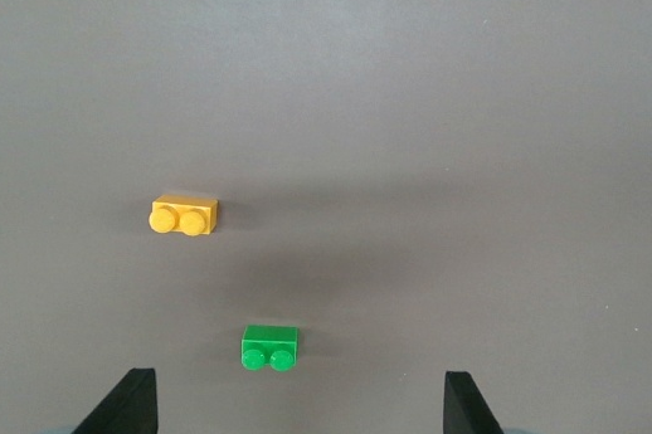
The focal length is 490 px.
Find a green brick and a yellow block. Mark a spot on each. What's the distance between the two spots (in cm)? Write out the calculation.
Green brick: at (267, 344), depth ≈ 56.2 cm
Yellow block: at (191, 217), depth ≈ 51.7 cm
Offset in the image plane ≈ 16.6 cm
Depth offset = 56.2 - 51.7 = 4.5 cm
Straight-line distance = √(offset in the image plane² + depth offset²) = √(16.6² + 4.5²) = 17.2 cm
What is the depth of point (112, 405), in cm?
12.5
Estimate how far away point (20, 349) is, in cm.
59.1
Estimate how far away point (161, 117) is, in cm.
53.6
